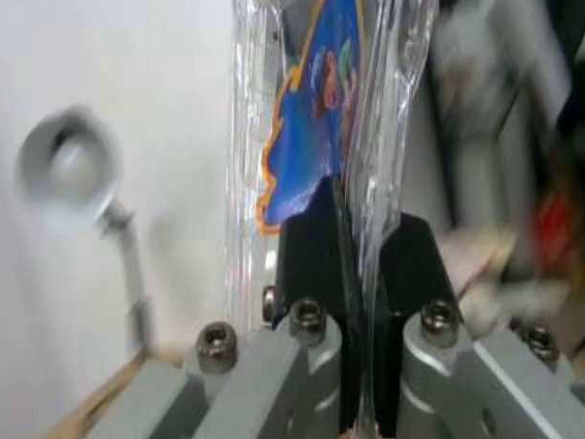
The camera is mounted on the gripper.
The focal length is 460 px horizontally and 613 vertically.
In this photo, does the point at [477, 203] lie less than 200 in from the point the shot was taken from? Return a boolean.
True
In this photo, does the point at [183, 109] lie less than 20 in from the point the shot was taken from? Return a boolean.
False
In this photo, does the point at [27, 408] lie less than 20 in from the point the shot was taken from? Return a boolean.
False
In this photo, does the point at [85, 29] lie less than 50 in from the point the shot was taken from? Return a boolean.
True
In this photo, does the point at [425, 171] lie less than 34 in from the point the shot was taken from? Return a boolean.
False
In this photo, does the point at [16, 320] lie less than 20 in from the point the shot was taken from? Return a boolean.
False
